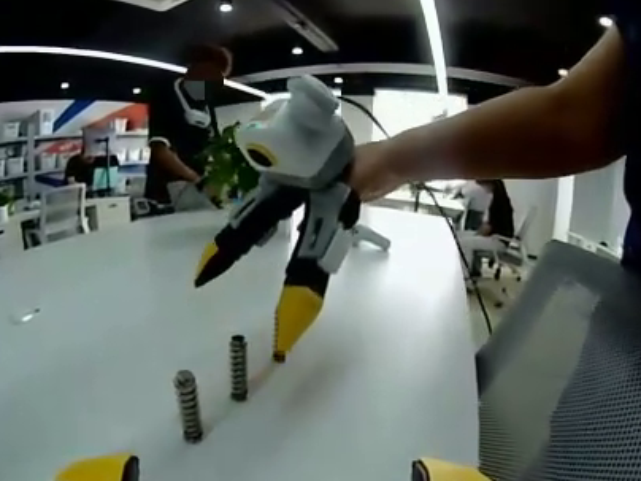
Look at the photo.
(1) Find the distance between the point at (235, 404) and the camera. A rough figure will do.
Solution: 25 cm
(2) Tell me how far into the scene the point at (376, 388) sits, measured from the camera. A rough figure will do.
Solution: 29 cm
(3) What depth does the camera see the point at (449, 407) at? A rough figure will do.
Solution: 26 cm
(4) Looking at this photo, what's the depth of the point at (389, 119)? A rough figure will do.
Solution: 494 cm
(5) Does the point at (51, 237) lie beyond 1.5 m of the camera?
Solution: yes
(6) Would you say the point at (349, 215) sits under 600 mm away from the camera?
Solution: yes
